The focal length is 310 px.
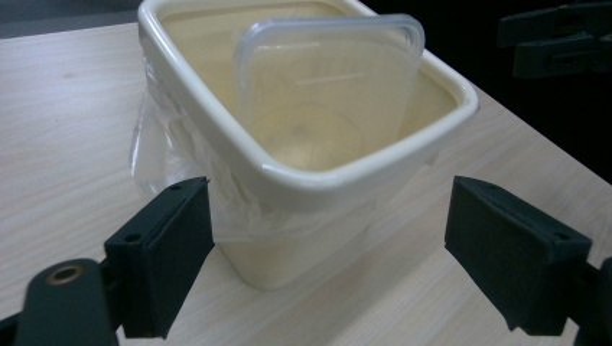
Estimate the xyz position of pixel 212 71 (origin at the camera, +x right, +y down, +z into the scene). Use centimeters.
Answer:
(-6.8, -7.5, 22.9)

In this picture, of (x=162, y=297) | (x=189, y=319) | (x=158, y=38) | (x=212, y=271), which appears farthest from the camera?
(x=212, y=271)

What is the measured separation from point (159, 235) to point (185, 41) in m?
0.17

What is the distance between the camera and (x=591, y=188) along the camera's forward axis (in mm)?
407

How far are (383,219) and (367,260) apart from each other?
1.88 inches

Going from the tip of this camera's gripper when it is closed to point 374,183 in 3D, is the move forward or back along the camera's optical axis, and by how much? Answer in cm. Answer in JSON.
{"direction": "forward", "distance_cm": 2.2}

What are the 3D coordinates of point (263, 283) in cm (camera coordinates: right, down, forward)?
(-3.1, 8.0, 22.7)

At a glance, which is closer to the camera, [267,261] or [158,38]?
[158,38]

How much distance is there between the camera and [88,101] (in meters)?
0.31

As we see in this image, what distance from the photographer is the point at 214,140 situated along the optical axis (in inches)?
5.09

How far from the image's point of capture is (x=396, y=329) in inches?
9.58

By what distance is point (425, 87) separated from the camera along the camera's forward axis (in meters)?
0.21

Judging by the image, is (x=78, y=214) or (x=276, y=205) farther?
(x=78, y=214)

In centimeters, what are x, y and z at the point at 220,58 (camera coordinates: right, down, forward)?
(-6.2, -8.3, 22.6)

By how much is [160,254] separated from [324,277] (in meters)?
0.20

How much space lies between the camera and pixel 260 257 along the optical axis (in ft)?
0.66

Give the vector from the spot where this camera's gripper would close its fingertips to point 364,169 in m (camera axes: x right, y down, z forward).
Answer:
(0.014, -0.009, 0.014)

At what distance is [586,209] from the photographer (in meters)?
0.38

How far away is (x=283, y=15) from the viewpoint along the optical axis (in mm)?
235

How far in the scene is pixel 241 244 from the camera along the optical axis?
0.667 feet

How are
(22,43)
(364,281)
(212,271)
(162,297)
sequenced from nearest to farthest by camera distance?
(162,297)
(212,271)
(364,281)
(22,43)

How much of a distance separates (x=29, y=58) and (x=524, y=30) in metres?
0.49

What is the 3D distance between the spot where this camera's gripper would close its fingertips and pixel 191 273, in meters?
0.05

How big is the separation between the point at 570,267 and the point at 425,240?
24.9cm

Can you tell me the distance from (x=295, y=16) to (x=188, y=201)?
207mm

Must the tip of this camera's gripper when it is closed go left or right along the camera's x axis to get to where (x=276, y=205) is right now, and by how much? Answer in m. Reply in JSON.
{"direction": "left", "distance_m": 0.021}

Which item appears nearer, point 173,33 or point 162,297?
point 162,297
